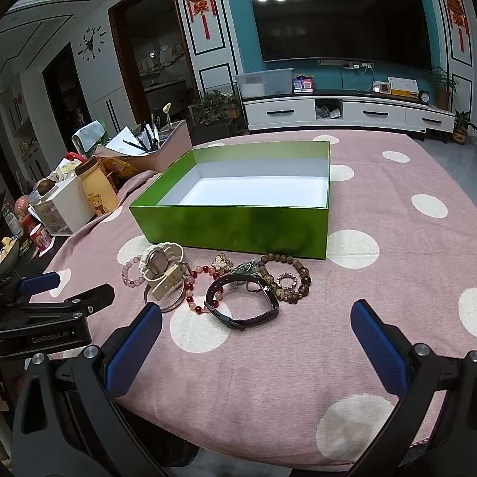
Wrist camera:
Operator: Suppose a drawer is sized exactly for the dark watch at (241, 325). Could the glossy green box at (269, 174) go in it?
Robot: No
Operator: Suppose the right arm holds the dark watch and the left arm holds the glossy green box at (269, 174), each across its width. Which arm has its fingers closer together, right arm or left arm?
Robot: Right arm
